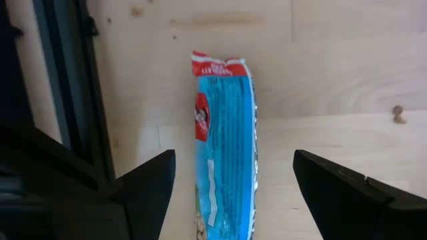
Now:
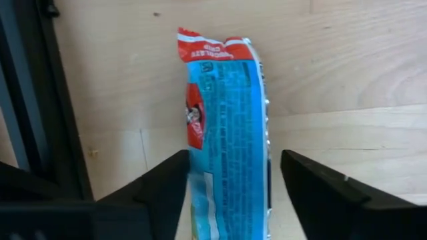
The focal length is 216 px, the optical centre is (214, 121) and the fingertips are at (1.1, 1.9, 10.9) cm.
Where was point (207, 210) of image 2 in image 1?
[209, 188]
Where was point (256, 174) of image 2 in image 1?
[246, 160]
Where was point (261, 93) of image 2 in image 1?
[252, 101]
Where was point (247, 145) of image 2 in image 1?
[240, 139]
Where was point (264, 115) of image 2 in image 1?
[254, 117]
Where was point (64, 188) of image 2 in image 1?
[96, 169]
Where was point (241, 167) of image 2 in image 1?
[235, 155]
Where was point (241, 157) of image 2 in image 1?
[236, 148]
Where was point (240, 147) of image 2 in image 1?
[235, 140]
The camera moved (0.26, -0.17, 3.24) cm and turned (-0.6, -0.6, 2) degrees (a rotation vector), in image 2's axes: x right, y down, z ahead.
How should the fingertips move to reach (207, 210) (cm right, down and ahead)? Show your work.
In image 1: (209, 188)
Lens distortion: small
Without the rotation = (209, 188) rotated by (0.6, 0.6, -2) degrees = (214, 186)
Disparity in y = 186 - 210 = -24 px
Pixels from centre = 186 - 121 = 65 px
Depth = (focal length × move down - pixels from centre × move ahead) / disparity = (216 × (-0.17) - 65 × 3.24) / (-24) = (-36.72 - 210.6) / (-24) = -247.32 / (-24) = 10.3 cm
Right of the camera = (x - centre x) × depth / focal length = (207 - 214) × 10.3 / 216 = -0.3 cm
Down from the camera = (y - centre y) × depth / focal length = (210 - 121) × 10.3 / 216 = 4.2 cm
Offset = (right, down, depth) - fingertips = (-0.3, 4.2, 10.3) - (1.1, 1.9, 10.9) = (-1.4, 2.3, -0.6) cm
Between the fingers? no
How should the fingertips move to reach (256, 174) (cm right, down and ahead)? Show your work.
In image 1: (246, 160)
Lens distortion: small
Without the rotation = (246, 160) rotated by (0.6, 0.6, -2) degrees = (250, 157)
Disparity in y = 157 - 174 = -17 px
Pixels from centre = 157 - 121 = 36 px
Depth = (focal length × move down - pixels from centre × move ahead) / disparity = (216 × (-0.17) - 36 × 3.24) / (-17) = (-36.72 - 116.64) / (-17) = -153.36 / (-17) = 9.0 cm
Right of the camera = (x - centre x) × depth / focal length = (256 - 214) × 9.0 / 216 = 1.8 cm
Down from the camera = (y - centre y) × depth / focal length = (174 - 121) × 9.0 / 216 = 2.2 cm
Offset = (right, down, depth) - fingertips = (1.8, 2.2, 9.0) - (1.1, 1.9, 10.9) = (0.7, 0.3, -1.9) cm
Between the fingers? yes
